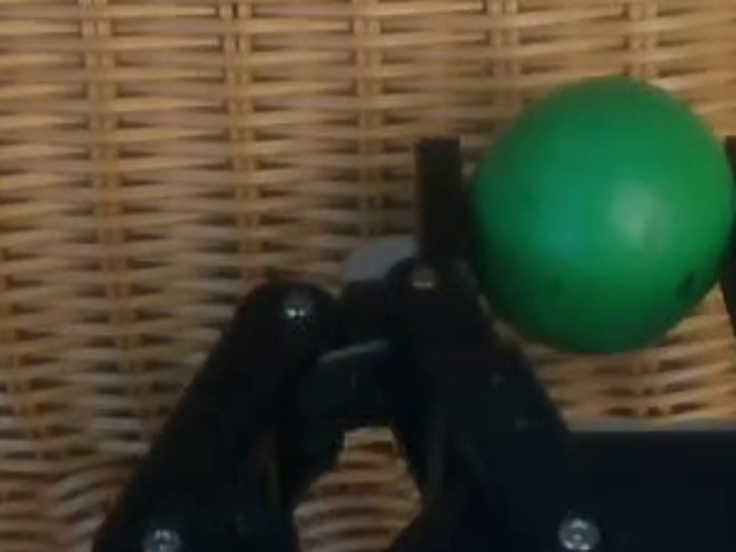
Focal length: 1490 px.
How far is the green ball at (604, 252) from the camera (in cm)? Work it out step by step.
Real size ≈ 3.8 cm
Edge pixels: (604, 80), (604, 351)
Apparent size = 351 − 80 = 271 px
Distance = focal length × real size / apparent size = 1490 × 3.8 / 271 = 20.9 cm
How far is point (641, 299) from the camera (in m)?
0.204
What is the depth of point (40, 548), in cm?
29.4
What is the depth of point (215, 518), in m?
0.159
